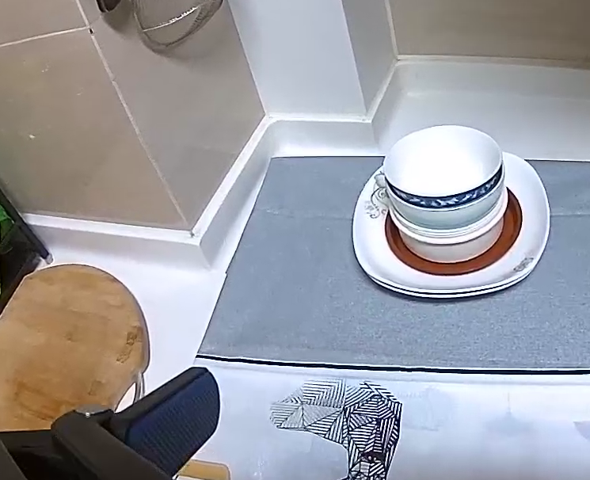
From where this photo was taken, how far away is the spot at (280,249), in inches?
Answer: About 28.2 in
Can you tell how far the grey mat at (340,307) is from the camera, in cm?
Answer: About 63.6 cm
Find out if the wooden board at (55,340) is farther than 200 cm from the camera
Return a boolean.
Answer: False
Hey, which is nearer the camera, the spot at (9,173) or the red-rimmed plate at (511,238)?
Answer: The red-rimmed plate at (511,238)
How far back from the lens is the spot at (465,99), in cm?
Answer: About 83.5 cm
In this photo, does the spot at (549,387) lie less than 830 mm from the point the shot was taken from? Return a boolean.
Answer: True
